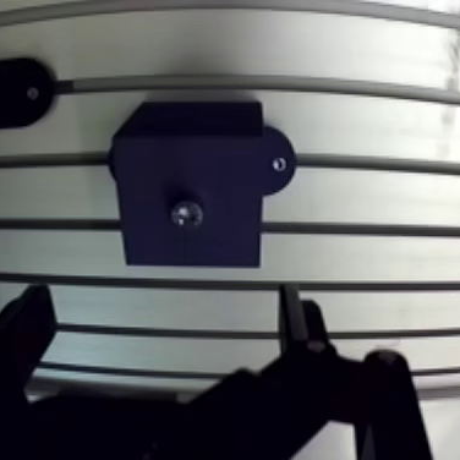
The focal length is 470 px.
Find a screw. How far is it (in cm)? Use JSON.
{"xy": [187, 211], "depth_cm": 23.3}
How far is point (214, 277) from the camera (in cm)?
34.7
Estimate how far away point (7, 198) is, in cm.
31.0
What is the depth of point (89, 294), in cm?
35.5
